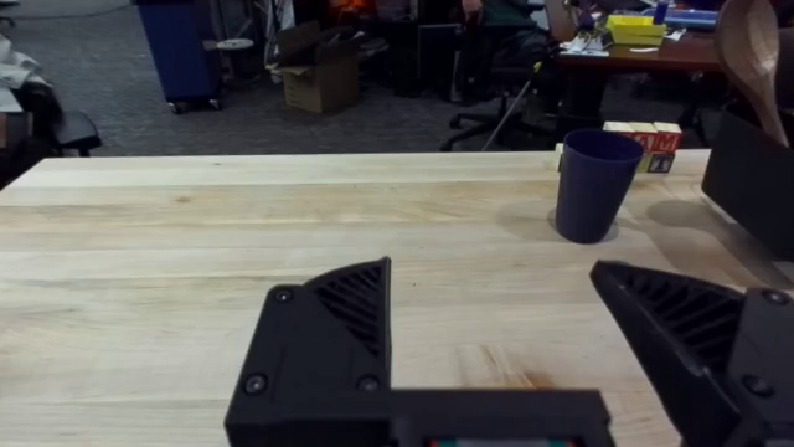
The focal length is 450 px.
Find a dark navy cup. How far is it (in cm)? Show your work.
Location: (593, 205)
Opposite edges: (589, 243), (606, 132)
Span in the image = √((606 − 589)² + (243 − 132)²) = 112 px
Real span ≈ 12.1 cm
Depth = focal length × real span ÷ span in the image = 450 × 12.1 ÷ 112 = 48.6 cm
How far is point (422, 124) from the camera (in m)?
2.657
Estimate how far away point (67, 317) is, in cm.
38.3
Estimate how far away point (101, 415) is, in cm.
31.5
